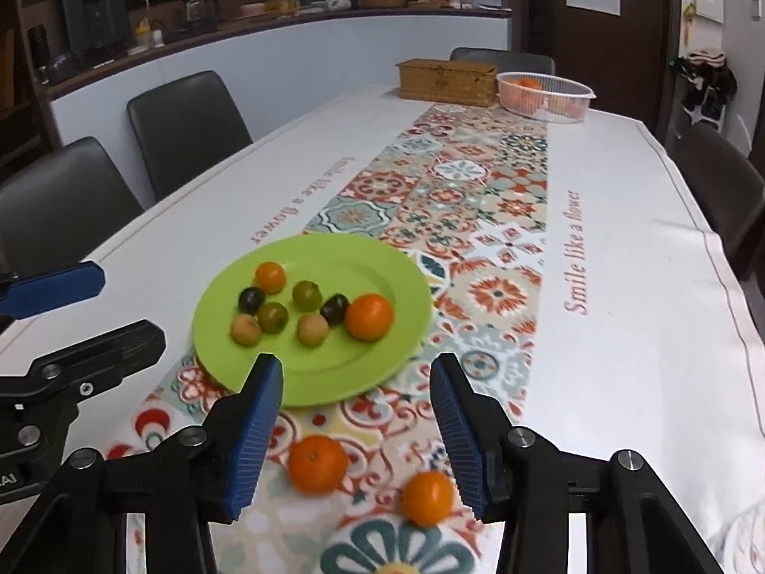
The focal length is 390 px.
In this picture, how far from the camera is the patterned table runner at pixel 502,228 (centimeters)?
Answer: 45.3 centimeters
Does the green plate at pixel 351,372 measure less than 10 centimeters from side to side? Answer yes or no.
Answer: no
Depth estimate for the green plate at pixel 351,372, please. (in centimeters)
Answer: 28.8 centimeters
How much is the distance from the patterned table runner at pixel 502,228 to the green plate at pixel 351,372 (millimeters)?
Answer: 276 millimeters
